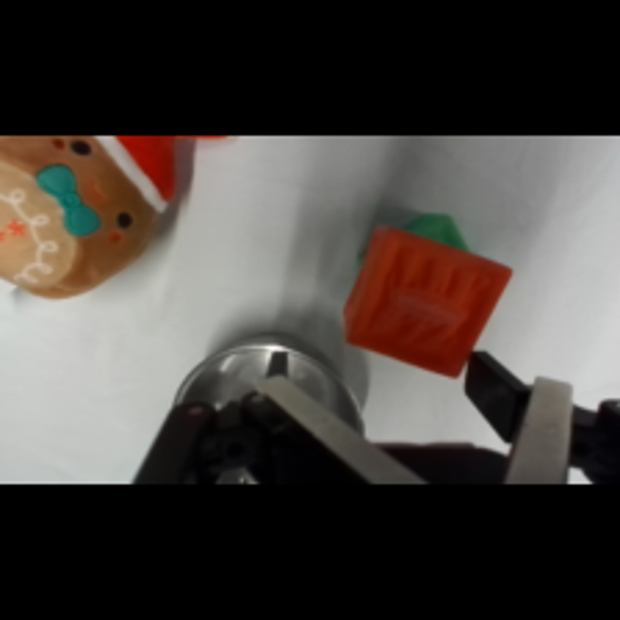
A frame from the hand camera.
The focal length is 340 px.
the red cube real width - 58 millimetres
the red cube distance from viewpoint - 149 millimetres
